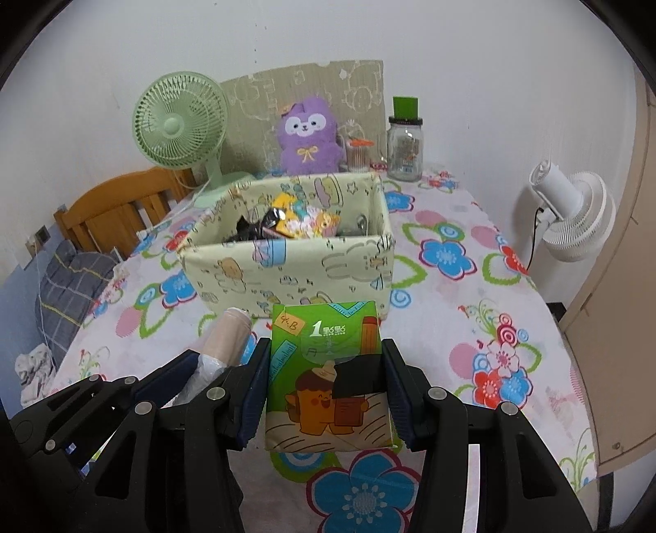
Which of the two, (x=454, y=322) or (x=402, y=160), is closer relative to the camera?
(x=454, y=322)

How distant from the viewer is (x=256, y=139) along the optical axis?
0.575 metres

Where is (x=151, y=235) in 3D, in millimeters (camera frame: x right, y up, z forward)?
(-392, 102, 461)

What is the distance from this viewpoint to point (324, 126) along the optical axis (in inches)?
18.60

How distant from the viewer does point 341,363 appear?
4.01 inches

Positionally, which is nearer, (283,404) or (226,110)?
(283,404)

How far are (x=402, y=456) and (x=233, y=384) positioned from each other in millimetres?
150

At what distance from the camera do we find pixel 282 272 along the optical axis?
8.07 inches

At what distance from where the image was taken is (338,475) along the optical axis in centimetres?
14.7

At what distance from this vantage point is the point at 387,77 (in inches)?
17.31

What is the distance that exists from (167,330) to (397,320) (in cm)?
27.0

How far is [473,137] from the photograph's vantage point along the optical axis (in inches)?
19.94

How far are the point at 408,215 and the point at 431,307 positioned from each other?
0.195 meters

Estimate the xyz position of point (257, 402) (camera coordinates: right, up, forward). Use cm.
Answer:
(-2.5, -4.5, 8.3)

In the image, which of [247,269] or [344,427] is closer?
[344,427]

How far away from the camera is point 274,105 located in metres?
0.511

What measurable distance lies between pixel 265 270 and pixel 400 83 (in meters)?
0.570

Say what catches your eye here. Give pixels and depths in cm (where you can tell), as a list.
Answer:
- green tissue pack [326,369]: 10.1 cm
- white fan [574,213]
- box [287,271]: 20.4 cm
